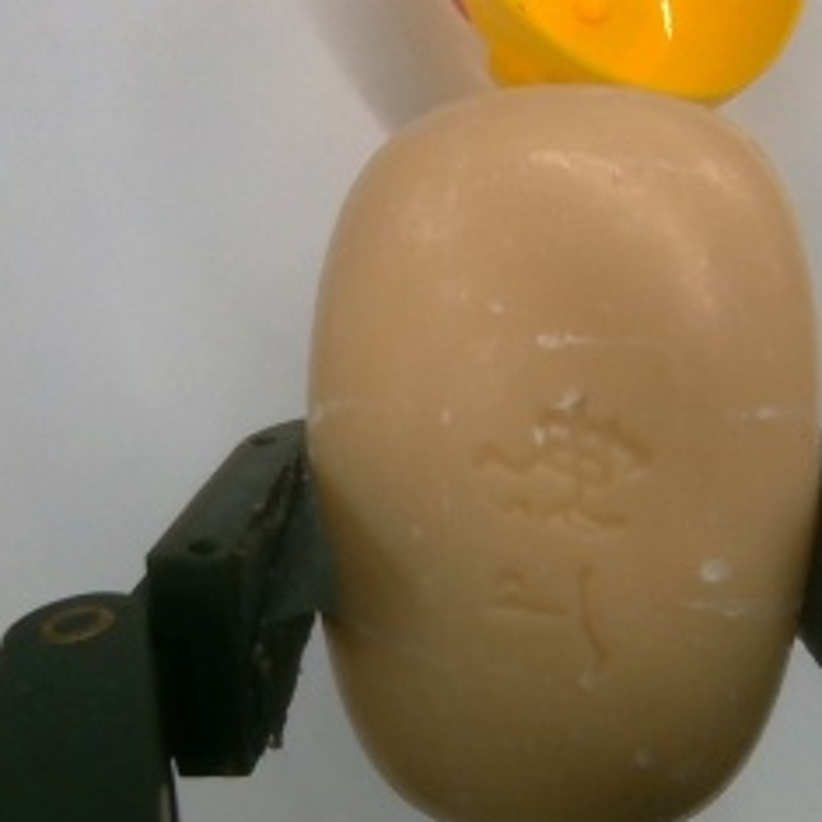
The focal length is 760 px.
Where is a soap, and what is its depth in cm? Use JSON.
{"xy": [568, 463], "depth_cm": 7.6}
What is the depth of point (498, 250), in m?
0.074
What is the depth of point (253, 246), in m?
0.180
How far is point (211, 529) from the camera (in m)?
0.071
